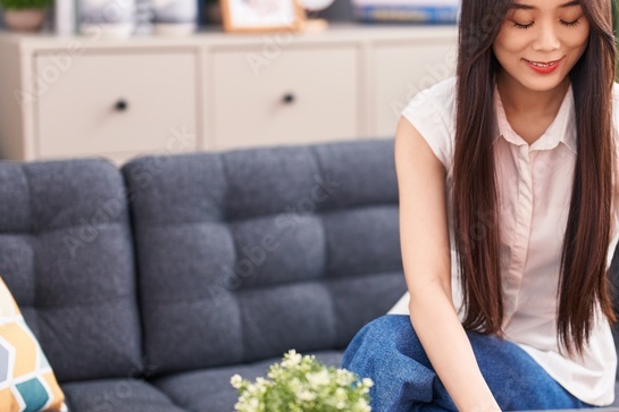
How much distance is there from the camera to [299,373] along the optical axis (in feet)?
4.35

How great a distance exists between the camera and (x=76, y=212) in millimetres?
2363

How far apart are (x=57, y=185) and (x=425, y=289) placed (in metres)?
0.90

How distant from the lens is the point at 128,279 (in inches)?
94.3

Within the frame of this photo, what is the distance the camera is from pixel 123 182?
243 centimetres

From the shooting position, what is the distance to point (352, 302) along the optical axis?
99.5 inches

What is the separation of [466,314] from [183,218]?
76 centimetres

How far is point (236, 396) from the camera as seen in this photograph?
2.23m

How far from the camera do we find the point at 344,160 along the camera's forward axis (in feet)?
8.46

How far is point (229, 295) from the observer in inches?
96.5

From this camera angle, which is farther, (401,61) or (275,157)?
(401,61)

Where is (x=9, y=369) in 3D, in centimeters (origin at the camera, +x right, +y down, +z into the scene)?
(-49, 27, 203)

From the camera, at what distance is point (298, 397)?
1.30 metres

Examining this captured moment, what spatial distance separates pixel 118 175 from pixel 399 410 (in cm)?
93

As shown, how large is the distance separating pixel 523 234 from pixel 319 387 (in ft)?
2.22

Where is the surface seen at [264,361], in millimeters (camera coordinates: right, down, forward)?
(-92, 316, 2467)

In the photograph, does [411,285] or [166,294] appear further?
[166,294]

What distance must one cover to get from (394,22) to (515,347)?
1.97 m

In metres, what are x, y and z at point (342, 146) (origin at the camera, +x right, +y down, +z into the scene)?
(0.07, -0.13, 2.61)

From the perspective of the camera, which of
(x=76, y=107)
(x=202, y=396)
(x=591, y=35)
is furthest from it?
(x=76, y=107)

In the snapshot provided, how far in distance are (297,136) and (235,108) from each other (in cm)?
20

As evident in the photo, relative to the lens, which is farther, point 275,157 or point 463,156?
point 275,157

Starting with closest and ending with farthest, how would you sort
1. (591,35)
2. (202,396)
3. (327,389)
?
(327,389) < (591,35) < (202,396)
